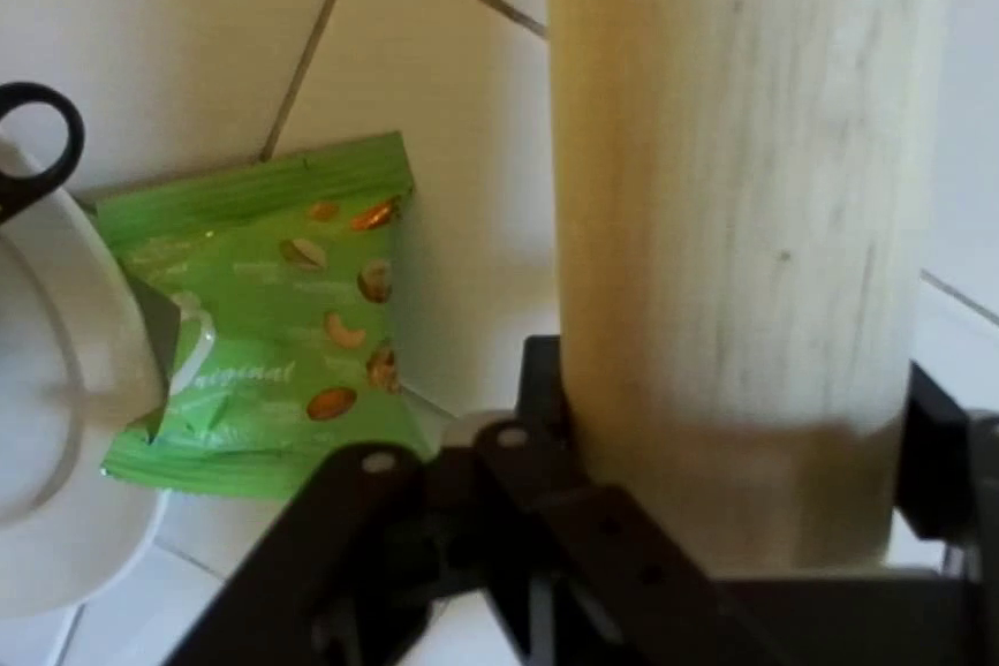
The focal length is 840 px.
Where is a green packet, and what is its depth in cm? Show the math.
Location: (256, 242)
Edges: (248, 167), (266, 495)
Apparent size = sqrt((266 - 248)^2 + (495 - 167)^2) = 328 px
True size ≈ 8.8 cm
Depth = focal length * true size / apparent size = 840 * 8.8 / 328 = 22.5 cm
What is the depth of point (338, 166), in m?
0.220
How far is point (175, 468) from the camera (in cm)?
22.7
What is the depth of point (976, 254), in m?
0.203
